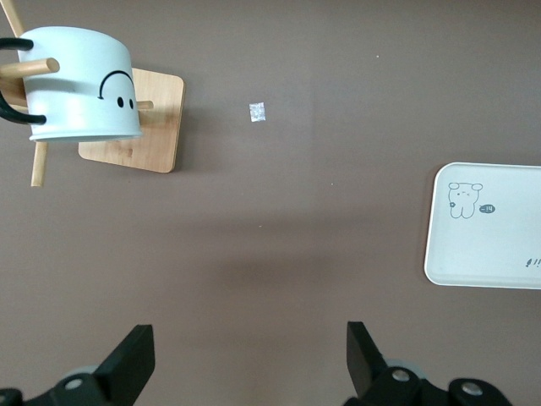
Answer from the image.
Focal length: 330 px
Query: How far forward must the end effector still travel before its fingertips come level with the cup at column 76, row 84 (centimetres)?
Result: 11.7 cm.
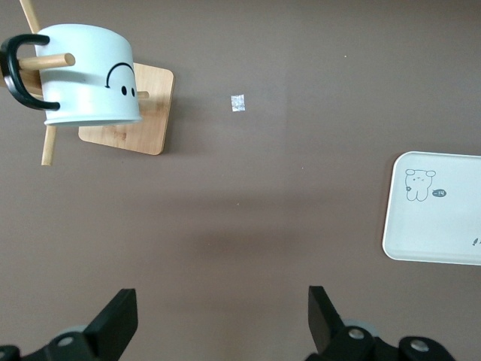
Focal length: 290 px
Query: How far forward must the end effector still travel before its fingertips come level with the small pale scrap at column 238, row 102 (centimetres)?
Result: 40.3 cm.
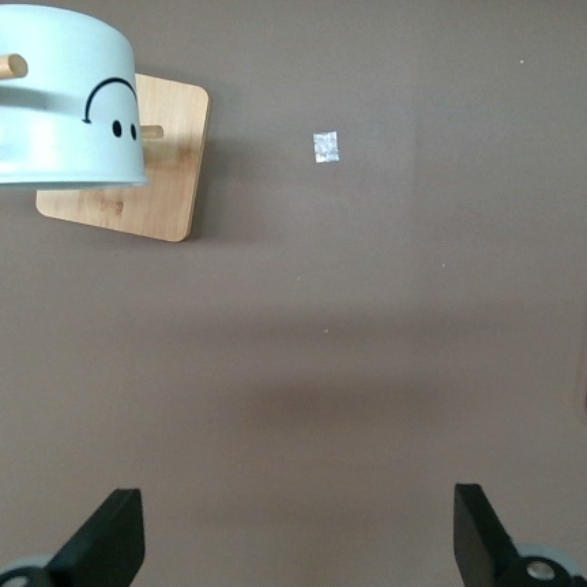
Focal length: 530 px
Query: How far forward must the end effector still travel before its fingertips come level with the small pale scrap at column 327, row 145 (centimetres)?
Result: 40.1 cm.
